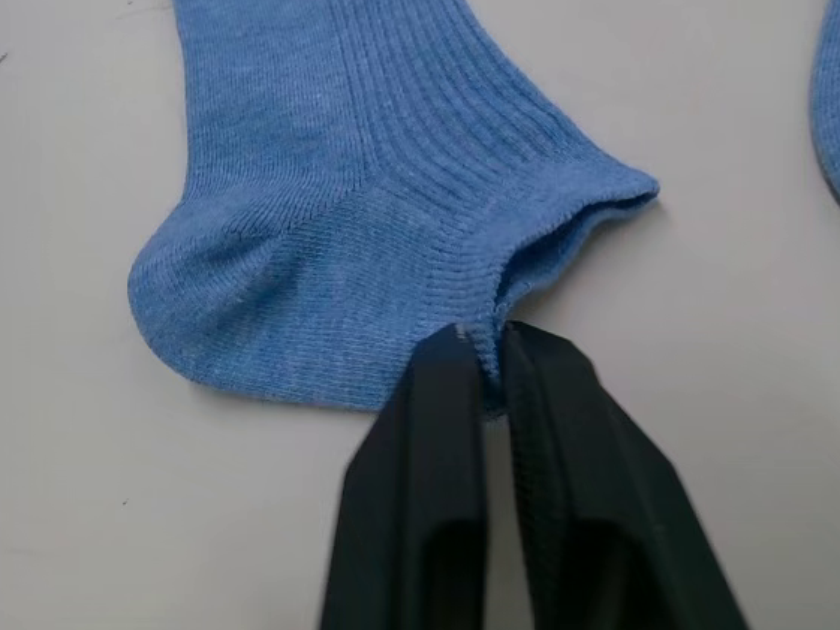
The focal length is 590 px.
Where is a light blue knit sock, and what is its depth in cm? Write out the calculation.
Location: (387, 186)
Opposite edges: (190, 147), (656, 190)
Apparent size = √((656 - 190)² + (190 - 147)²) = 468 px
True size ≈ 10.0 cm
Distance from the camera = focal length · true size / apparent size = 590 · 10.0 / 468 = 12.6 cm
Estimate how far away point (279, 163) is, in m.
0.126
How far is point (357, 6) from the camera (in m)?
0.144
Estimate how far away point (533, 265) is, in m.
0.105
